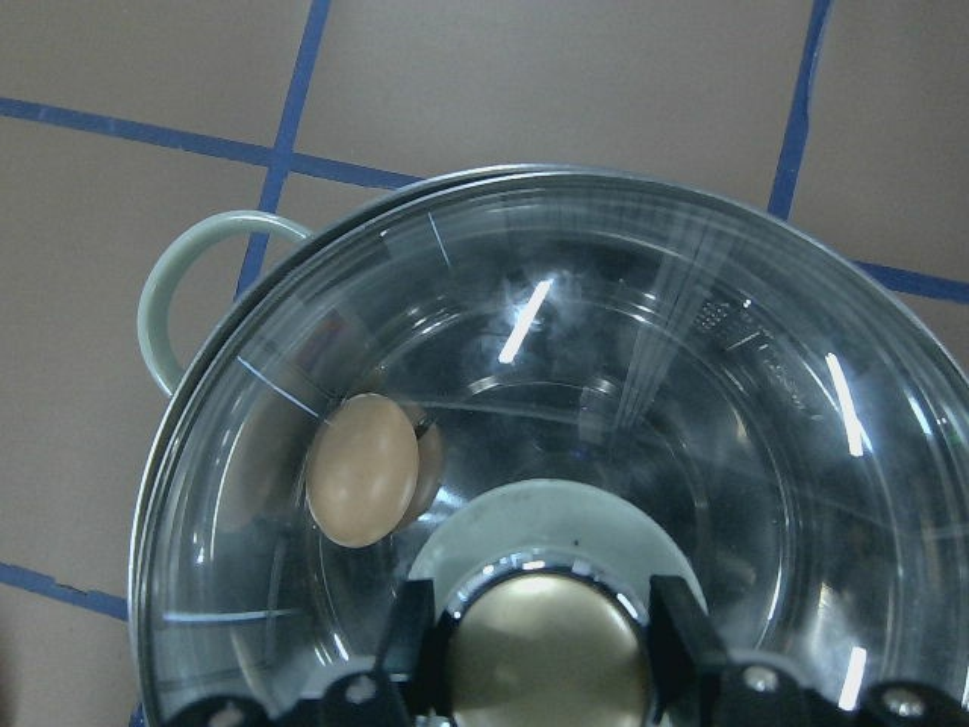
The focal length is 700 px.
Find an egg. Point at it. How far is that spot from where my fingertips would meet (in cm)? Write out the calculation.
Where the fingertips would meet: pixel (539, 617), depth: about 16.0 cm
Egg: pixel (365, 458), depth: about 26.4 cm
Forward = object depth - fingertip depth = 26.4 - 16.0 = 10.4 cm
Right of the fingertips: about -5.7 cm
Down from the fingertips: about -2.2 cm
Straight-line distance = sqrt(forward^2 + right^2 + down^2) = sqrt(10.4^2 + (-5.7)^2 + (-2.2)^2) = 12.1 cm
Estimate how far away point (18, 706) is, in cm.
35.2
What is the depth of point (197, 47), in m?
0.370
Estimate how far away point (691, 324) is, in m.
0.237
